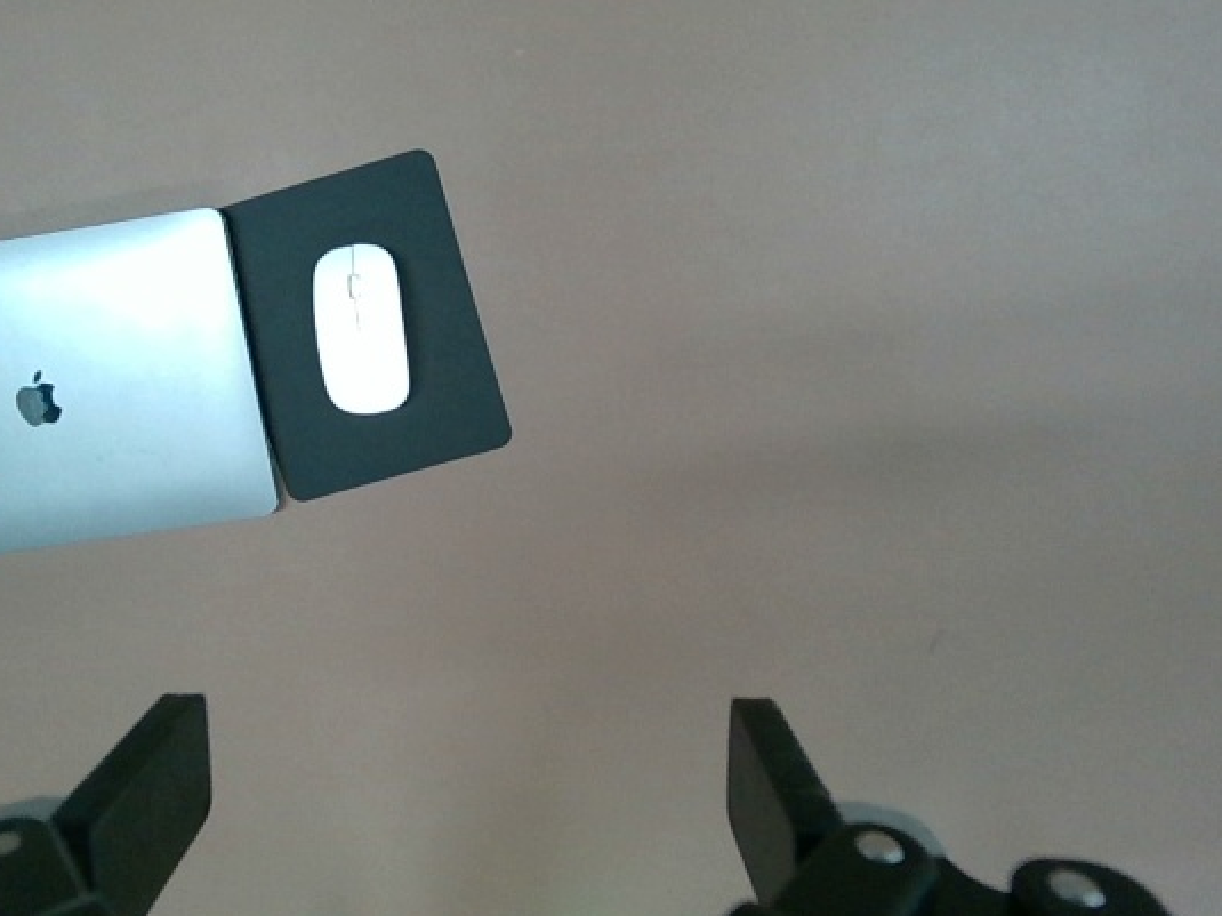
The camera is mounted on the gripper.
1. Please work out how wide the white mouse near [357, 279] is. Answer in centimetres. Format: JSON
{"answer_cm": 5.7}
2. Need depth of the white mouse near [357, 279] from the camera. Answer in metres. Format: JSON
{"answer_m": 0.581}
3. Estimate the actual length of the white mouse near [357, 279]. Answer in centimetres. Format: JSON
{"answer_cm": 11.2}
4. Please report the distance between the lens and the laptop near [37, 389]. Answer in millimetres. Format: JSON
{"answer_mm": 599}
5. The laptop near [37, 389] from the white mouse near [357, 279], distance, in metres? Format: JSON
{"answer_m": 0.233}
